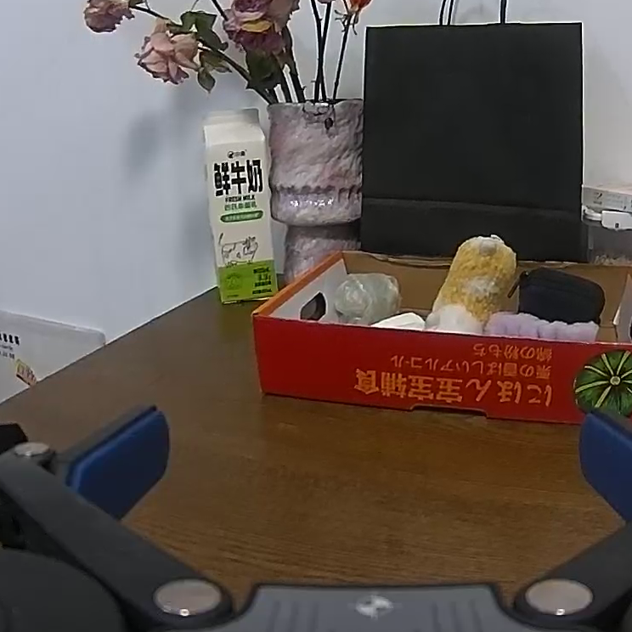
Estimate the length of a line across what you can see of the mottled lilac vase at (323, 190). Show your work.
Physical span ≈ 10.8 cm
Edge pixels: (272, 190), (361, 190)
Span in pixels = 361 − 272 = 89 px
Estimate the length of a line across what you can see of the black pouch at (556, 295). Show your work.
Physical span ≈ 7.1 cm
Edge pixels: (519, 290), (604, 302)
Span in pixels = √((604 − 519)² + (302 − 290)²) = 86 px
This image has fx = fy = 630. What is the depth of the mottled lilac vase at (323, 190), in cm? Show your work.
Depth = focal length × physical span / span in pixels = 630 × 10.8 / 89 = 76.4 cm
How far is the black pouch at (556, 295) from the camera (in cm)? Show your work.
Depth = focal length × physical span / span in pixels = 630 × 7.1 / 86 = 52.0 cm
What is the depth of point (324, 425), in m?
0.479
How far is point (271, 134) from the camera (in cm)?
75.8
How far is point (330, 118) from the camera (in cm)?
72.3
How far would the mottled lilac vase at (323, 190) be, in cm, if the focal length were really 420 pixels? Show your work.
Depth = focal length × physical span / span in pixels = 420 × 10.8 / 89 = 51.0 cm
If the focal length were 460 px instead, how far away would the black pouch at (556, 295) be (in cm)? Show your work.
Depth = focal length × physical span / span in pixels = 460 × 7.1 / 86 = 38.0 cm
